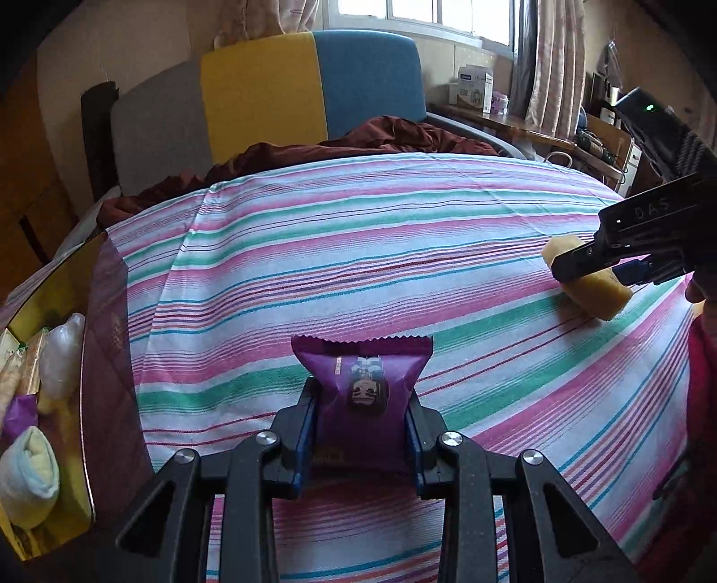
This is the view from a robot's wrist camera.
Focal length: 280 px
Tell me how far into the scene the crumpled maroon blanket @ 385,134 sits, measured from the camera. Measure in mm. 499 mm
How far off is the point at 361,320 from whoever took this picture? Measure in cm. 16.2 cm
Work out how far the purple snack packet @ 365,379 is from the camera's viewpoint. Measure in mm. 95 mm
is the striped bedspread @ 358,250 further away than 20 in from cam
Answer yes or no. No
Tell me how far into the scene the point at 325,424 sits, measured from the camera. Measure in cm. 9.0 cm
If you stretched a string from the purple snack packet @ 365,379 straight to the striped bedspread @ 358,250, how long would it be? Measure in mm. 135 mm
